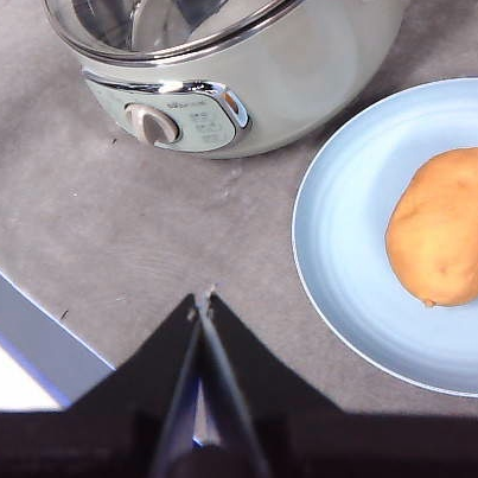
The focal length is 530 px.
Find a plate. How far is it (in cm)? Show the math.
Location: (346, 266)
Opposite edges: (431, 82), (431, 390)
Size in pixels = 390 - 82 = 308 px
Real size ≈ 19.9 cm
Distance = focal length * real size / size in pixels = 530 * 19.9 / 308 = 34.2 cm
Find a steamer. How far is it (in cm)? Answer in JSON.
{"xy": [275, 64], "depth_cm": 31.9}
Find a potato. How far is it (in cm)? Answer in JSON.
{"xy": [452, 225], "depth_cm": 28.6}
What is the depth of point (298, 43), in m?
0.313
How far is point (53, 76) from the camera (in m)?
0.556
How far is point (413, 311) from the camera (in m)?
0.329
